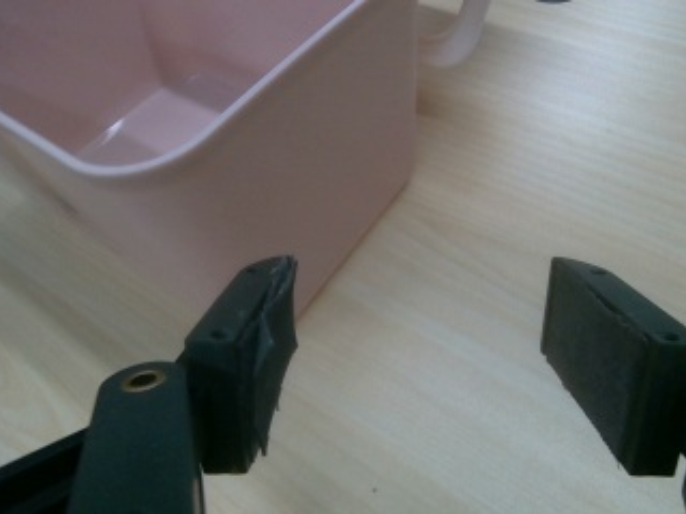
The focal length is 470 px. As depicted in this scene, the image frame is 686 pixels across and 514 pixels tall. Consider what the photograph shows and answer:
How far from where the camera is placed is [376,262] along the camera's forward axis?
0.813ft

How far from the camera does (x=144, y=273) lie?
0.262m

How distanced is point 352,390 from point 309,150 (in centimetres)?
10.9

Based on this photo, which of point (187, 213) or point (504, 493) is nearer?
point (187, 213)

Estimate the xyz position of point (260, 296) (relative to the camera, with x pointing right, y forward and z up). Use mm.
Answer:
(-14, 82, -7)

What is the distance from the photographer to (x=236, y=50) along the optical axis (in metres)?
0.312

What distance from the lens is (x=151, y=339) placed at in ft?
0.793

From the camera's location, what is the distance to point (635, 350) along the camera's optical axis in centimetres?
6.8

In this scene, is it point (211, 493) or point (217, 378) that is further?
point (211, 493)

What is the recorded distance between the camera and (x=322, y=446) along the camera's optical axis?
0.201m

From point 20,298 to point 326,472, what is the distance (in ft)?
0.644

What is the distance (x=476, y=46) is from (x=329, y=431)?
291mm

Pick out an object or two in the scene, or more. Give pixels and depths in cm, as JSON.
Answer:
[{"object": "box", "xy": [245, 140], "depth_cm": 14.1}]

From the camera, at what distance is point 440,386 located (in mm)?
208

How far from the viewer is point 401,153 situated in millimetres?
246

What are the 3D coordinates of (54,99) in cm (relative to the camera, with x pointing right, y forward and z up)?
(-17.5, 29.6, 9.6)

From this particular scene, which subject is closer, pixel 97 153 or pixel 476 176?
pixel 476 176

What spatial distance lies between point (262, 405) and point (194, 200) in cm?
8.1
